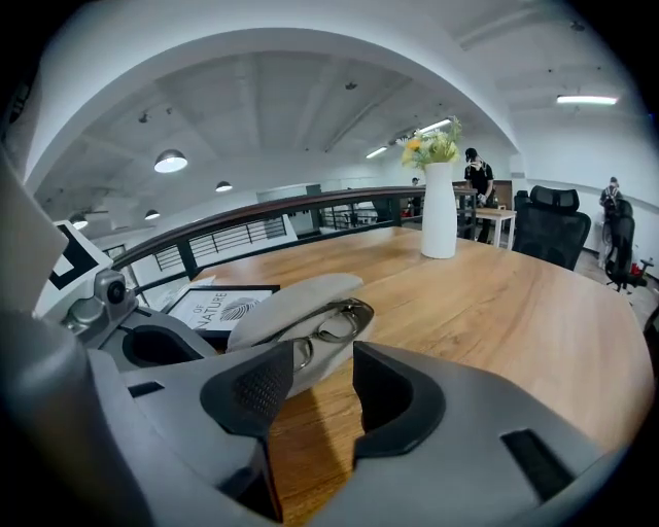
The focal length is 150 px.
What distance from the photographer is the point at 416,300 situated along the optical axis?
0.225m

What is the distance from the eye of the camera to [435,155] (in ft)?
0.927

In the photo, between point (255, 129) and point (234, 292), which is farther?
point (255, 129)

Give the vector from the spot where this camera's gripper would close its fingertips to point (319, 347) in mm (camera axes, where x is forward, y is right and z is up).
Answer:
(52, -2, -38)

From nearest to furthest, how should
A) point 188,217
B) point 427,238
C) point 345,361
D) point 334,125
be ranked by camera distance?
point 345,361 < point 427,238 < point 334,125 < point 188,217

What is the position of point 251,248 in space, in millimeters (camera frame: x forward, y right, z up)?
(5357, -2794, 569)

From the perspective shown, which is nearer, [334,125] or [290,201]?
[290,201]

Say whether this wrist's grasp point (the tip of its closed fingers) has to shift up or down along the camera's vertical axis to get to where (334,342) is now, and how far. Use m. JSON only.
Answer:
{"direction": "down", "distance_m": 0.034}

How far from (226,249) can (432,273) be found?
6.636 metres

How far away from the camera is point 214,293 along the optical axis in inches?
10.25

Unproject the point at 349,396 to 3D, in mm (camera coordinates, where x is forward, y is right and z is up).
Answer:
(113, 19, -118)

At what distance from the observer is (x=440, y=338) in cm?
14.9

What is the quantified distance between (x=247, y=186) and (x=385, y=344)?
6.365 metres

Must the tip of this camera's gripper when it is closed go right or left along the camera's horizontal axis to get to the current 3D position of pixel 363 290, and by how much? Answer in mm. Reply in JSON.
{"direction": "right", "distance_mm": 72}

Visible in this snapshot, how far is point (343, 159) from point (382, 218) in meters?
4.253

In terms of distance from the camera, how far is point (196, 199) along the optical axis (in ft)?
14.342

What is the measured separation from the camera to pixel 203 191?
14.369ft

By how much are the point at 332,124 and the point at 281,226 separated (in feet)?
13.632

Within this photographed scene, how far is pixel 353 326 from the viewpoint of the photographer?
18.3 centimetres

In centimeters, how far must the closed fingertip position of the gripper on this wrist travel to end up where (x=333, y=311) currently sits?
9.7

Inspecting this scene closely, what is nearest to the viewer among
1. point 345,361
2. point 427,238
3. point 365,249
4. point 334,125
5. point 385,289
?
point 345,361

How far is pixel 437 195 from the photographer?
0.315m

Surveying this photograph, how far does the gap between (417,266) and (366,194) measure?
65.7 cm

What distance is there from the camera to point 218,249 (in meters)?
5.285

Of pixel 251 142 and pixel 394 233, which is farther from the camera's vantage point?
pixel 251 142

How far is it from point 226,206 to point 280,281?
20.499 ft

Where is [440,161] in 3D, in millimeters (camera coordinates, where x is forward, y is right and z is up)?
(279, 263, 242)
